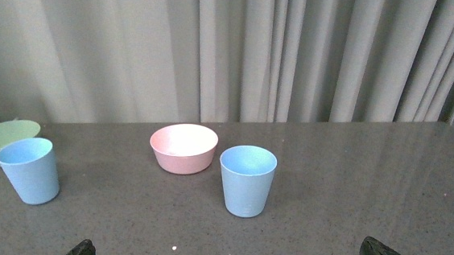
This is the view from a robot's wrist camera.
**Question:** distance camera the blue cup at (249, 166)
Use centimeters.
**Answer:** 48.0 cm

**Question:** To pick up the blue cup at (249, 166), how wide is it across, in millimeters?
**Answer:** 66 mm

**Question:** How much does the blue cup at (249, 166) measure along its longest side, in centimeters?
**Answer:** 10.3 cm

